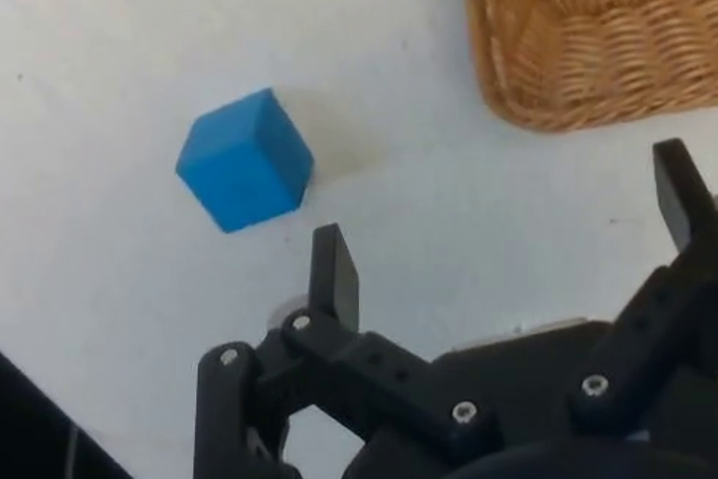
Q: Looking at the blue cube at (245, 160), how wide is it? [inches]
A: 2.7 inches
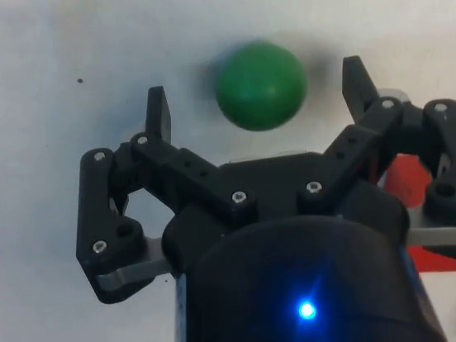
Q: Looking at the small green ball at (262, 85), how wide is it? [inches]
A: 1.6 inches
